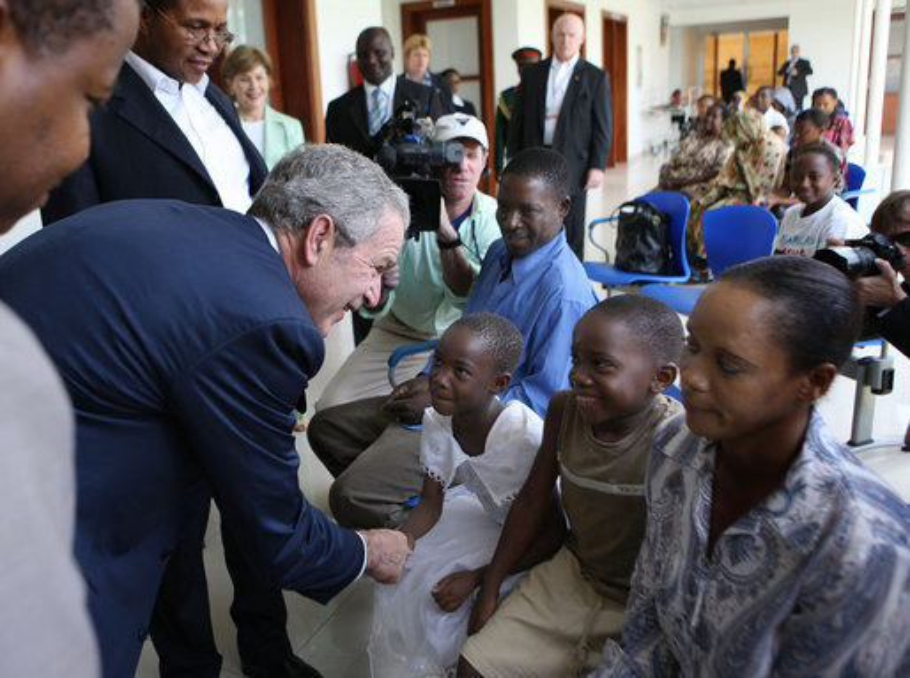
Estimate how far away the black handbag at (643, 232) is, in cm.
369.7
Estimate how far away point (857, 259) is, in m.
1.608
